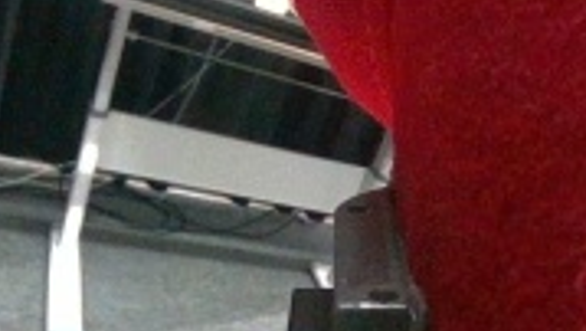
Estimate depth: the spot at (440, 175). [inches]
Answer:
Somewhere near 2.9 in.
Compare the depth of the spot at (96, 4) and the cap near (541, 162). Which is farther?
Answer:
That's the spot at (96, 4).
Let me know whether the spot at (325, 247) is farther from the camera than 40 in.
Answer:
Yes.
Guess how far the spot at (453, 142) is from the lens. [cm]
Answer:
7.1 cm or so.
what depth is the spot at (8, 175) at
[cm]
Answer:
The camera is 190.4 cm from the spot at (8, 175).
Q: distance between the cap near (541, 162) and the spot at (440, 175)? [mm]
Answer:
My estimate is 14 mm.
